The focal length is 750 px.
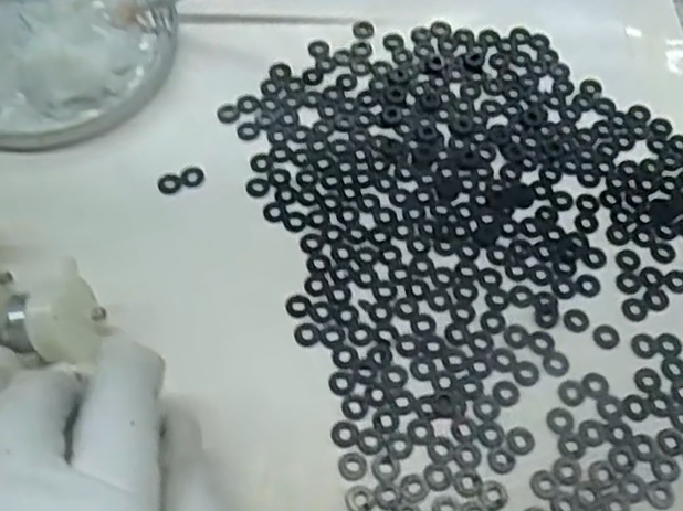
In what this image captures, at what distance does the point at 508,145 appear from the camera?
354 millimetres

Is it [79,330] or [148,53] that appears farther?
[148,53]

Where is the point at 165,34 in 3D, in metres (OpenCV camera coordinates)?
(-0.088, -0.111, 0.380)

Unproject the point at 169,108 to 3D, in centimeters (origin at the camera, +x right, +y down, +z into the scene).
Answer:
(-8.2, -7.0, 36.0)

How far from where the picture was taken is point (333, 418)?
0.287 m

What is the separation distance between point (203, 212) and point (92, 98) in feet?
0.271

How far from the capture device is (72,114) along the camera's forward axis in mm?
356

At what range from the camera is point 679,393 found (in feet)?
0.973

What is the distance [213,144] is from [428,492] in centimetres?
18.3

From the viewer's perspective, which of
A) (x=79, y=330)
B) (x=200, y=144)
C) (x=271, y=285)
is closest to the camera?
(x=79, y=330)

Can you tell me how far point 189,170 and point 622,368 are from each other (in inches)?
8.06

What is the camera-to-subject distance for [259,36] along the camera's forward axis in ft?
1.254

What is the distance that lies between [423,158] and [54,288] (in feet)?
0.560

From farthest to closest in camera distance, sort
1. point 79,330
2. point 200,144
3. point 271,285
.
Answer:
point 200,144, point 271,285, point 79,330

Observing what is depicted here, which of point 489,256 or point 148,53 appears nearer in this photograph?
point 489,256

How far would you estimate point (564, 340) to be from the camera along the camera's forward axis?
306 millimetres

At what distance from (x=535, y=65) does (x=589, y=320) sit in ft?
0.458

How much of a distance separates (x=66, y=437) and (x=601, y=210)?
24.4cm

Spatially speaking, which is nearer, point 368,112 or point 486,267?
point 486,267

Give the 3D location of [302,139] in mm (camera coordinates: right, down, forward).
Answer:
(-18, -54, 353)

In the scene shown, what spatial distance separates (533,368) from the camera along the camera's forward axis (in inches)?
11.84

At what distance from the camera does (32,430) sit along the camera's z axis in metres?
0.208

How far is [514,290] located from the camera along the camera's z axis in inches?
12.49
